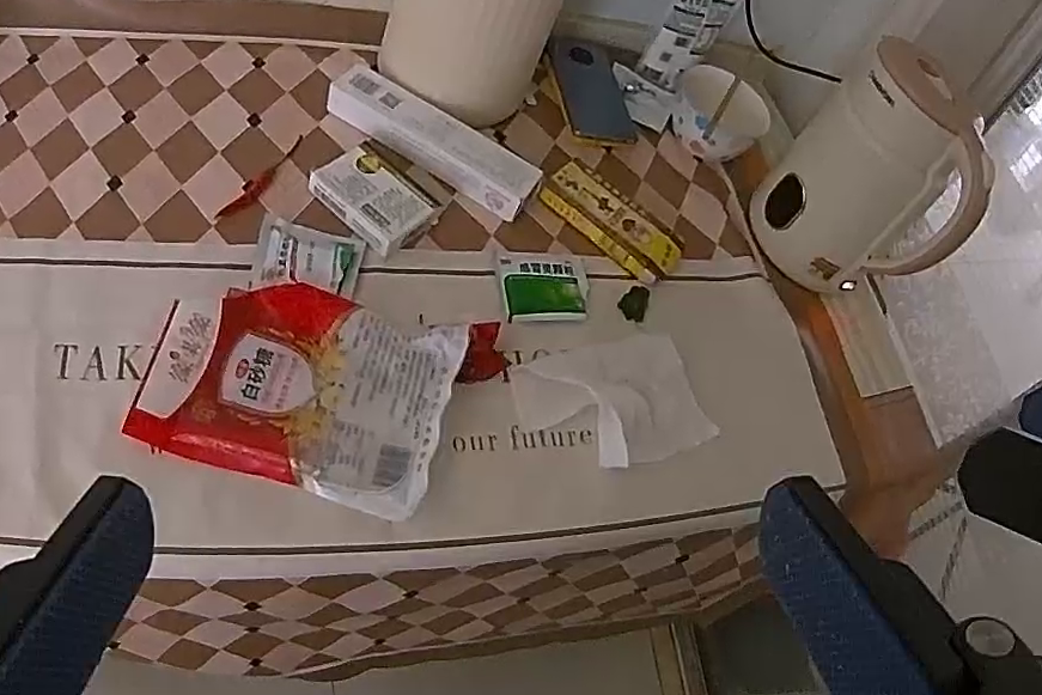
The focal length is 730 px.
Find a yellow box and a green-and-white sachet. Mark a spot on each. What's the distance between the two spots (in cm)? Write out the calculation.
Yellow box: at (609, 214), depth ≈ 63.1 cm
Green-and-white sachet: at (308, 260), depth ≈ 53.7 cm
Difference in the image plane ≈ 25.1 cm
Depth difference = 63.1 − 53.7 = 9.4 cm
Straight-line distance = √(difference in the image plane² + depth difference²) = √(25.1² + 9.4²) = 26.8 cm
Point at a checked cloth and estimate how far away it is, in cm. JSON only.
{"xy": [54, 159], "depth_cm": 54.7}
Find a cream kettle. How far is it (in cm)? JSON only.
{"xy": [866, 186], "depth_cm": 55.5}
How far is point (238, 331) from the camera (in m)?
0.473
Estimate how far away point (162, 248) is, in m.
0.526
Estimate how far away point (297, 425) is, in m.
0.445
